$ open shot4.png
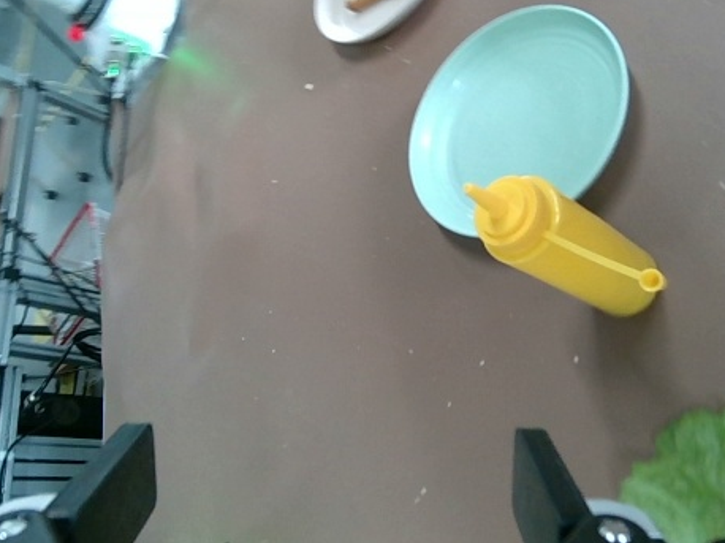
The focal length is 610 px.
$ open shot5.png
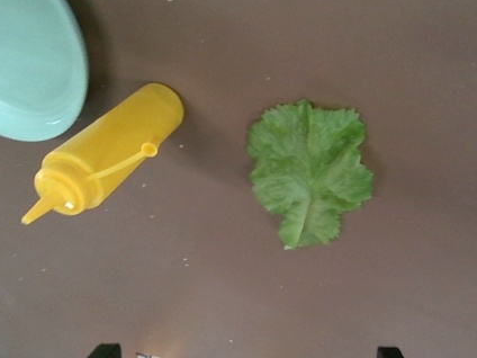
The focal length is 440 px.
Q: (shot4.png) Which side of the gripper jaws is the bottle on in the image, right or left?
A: right
